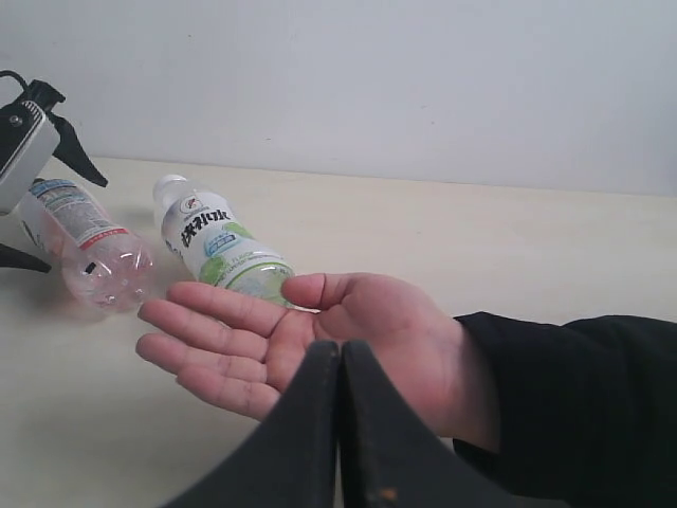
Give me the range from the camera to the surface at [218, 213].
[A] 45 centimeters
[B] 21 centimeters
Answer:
A
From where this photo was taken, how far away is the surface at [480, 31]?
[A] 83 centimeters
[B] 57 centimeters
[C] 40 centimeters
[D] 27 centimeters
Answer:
B
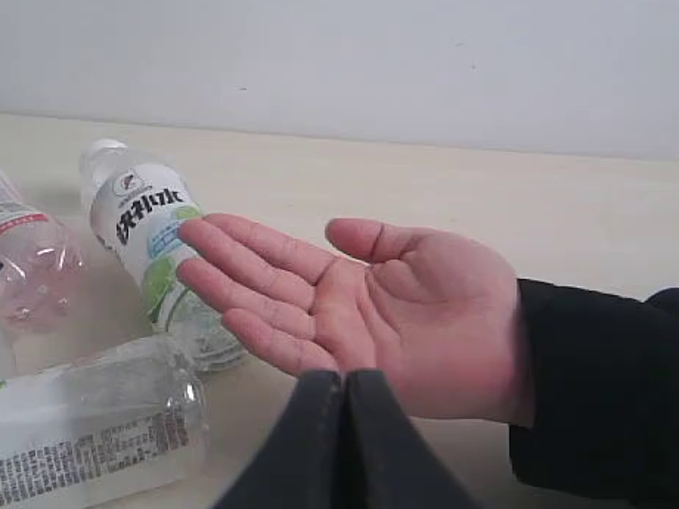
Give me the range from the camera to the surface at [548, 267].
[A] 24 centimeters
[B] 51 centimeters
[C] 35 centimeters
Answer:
B
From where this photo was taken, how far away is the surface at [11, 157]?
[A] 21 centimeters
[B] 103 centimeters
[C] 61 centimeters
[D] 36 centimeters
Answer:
C
